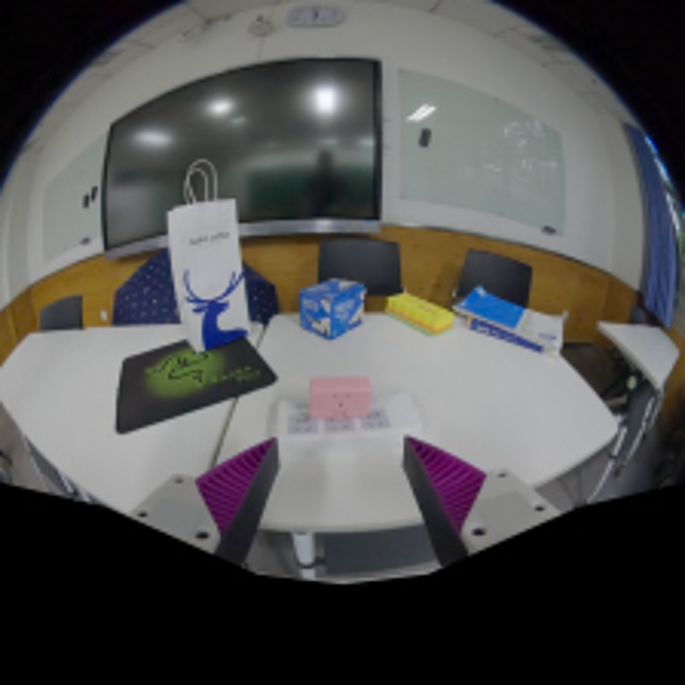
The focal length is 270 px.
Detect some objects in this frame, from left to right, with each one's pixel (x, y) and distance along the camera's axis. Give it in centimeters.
1. black mouse pad: [172, 380]; 40.2 cm
2. white paper bag: [203, 236]; 40.9 cm
3. pink power adapter: [328, 396]; 28.5 cm
4. blue cardboard box: [334, 307]; 51.4 cm
5. black chair: [374, 264]; 133.2 cm
6. white power strip: [396, 414]; 32.6 cm
7. yellow sponge pack: [426, 316]; 57.3 cm
8. black chair: [503, 276]; 128.6 cm

